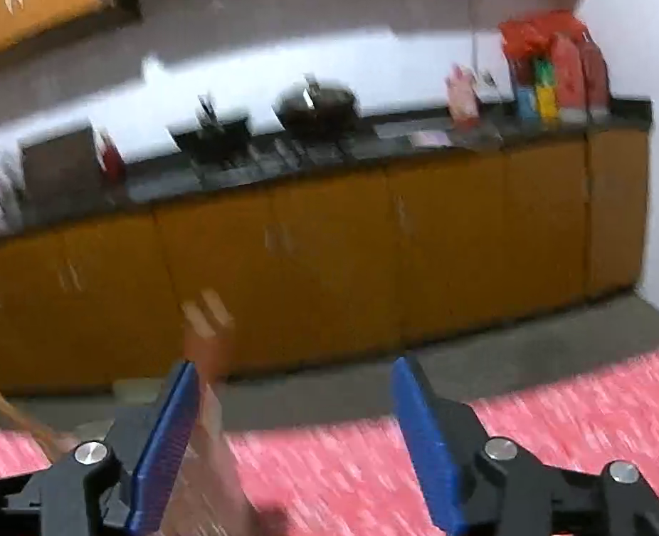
### What is the distance between the surface at (x=239, y=197) and the holder near (x=205, y=497), measured point to point? Answer in a sentence.
The direct distance between the surface at (x=239, y=197) and the holder near (x=205, y=497) works out to 1.16 m.

### Depth estimate for the surface at (x=350, y=269), please. Tell me briefly.
The surface at (x=350, y=269) is at a depth of 1.48 m.

### distance the surface at (x=536, y=179) and the surface at (x=350, y=269)
Answer in a sentence.
The 3D distance between the surface at (x=536, y=179) and the surface at (x=350, y=269) comes to 0.74 m.

